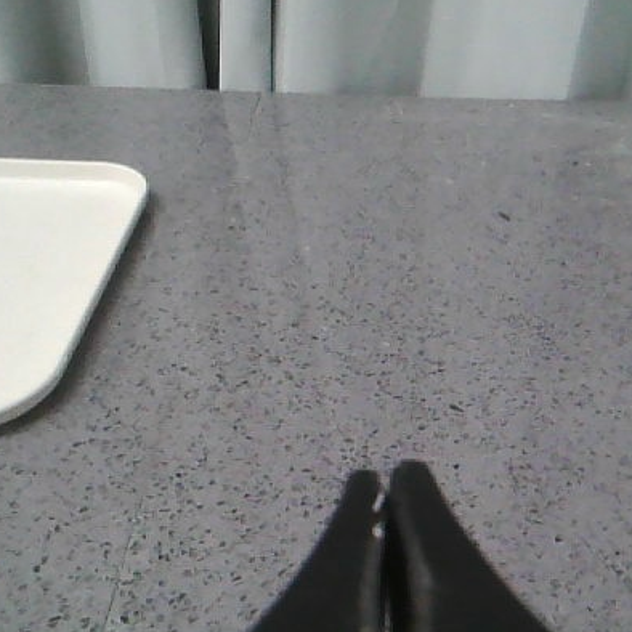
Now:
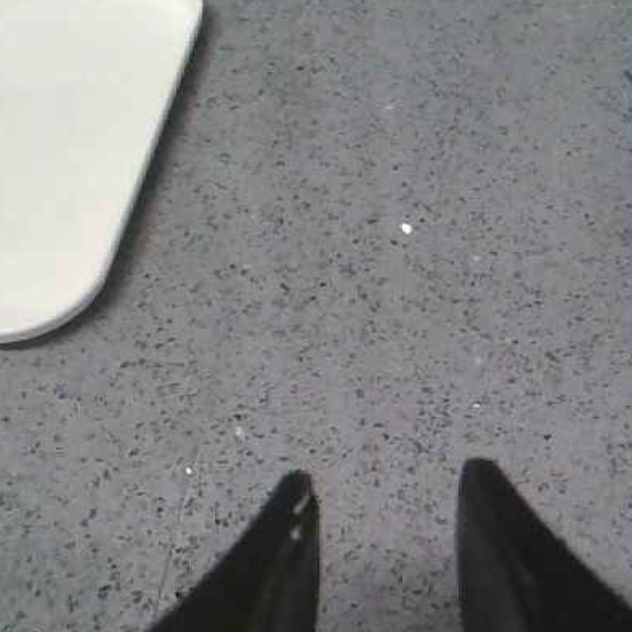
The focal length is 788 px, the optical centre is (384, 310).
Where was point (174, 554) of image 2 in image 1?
[120, 586]
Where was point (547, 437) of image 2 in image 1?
[456, 466]
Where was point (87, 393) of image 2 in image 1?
[41, 468]
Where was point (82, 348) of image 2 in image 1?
[38, 435]
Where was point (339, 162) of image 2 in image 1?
[265, 287]
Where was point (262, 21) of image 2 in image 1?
[198, 200]
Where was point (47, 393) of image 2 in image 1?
[4, 471]
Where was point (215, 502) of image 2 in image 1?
[158, 542]
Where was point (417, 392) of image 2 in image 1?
[339, 442]
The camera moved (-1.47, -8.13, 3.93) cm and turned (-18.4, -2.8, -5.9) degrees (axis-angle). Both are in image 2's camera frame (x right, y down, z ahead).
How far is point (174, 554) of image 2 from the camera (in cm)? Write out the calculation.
Match in image 1: (120, 586)
Lens distortion: small
Corrected for the turn = (120, 586) rotated by (18.4, 2.8, 5.9) degrees = (162, 296)
Parallax in y = 296 − 554 = -258 px
Pixels from centre = 296 − 310 = -14 px
Depth = (focal length × move down − pixels from centre × move ahead) ÷ parallax = (788 × (-8.13) − (-14) × 3.93) ÷ (-258) = (-6406.44 − (-55.02)) ÷ (-258) = -6351.42 ÷ (-258) = 24.6 cm
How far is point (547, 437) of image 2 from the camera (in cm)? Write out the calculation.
Match in image 1: (456, 466)
Lens distortion: small
Corrected for the turn = (456, 466) rotated by (18.4, 2.8, 5.9) degrees = (491, 220)
Parallax in y = 220 − 437 = -217 px
Pixels from centre = 220 − 310 = -90 px
Depth = (focal length × move down − pixels from centre × move ahead) ÷ parallax = (788 × (-8.13) − (-90) × 3.93) ÷ (-217) = (-6406.44 − (-353.7)) ÷ (-217) = -6052.74 ÷ (-217) = 27.9 cm
